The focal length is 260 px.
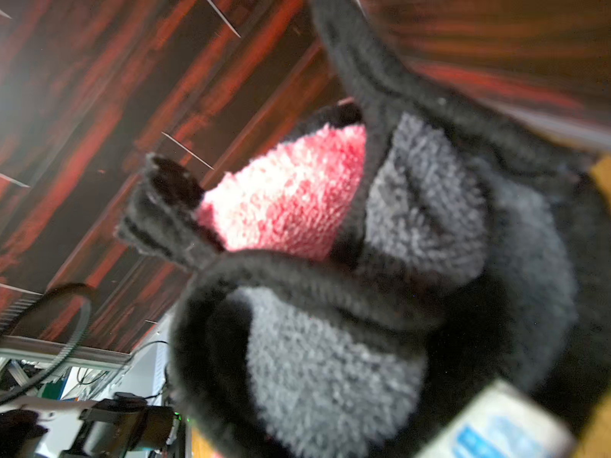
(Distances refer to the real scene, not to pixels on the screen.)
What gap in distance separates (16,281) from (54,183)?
0.243 meters

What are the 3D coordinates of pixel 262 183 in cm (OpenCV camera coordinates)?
(-1.0, -1.1, 6.3)

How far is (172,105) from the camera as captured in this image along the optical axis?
1.676ft

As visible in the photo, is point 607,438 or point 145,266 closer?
point 607,438

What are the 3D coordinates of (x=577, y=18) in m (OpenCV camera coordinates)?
(0.251, -0.181, 0.221)

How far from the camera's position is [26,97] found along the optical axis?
17.22 inches

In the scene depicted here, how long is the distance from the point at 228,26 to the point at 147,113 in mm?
214

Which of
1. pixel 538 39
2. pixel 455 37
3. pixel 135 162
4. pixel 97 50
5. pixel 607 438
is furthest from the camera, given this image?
pixel 135 162

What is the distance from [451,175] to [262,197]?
0.041 meters

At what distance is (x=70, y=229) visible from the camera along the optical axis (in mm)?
564

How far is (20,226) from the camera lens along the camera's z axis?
530mm

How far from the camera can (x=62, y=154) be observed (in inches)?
19.43

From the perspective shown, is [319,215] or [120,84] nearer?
[319,215]

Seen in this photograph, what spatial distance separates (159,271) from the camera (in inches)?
27.38

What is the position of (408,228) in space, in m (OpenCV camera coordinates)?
(0.021, 0.000, 0.050)

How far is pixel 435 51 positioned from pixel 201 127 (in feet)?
1.508

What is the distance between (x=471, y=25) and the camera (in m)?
0.318

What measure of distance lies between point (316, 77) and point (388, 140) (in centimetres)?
60.0

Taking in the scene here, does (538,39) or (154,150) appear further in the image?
(154,150)

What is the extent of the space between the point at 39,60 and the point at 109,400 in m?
0.511

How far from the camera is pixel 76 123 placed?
476mm

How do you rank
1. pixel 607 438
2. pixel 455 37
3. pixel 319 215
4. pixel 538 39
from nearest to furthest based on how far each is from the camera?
pixel 319 215 → pixel 607 438 → pixel 538 39 → pixel 455 37

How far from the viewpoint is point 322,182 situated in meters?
0.060
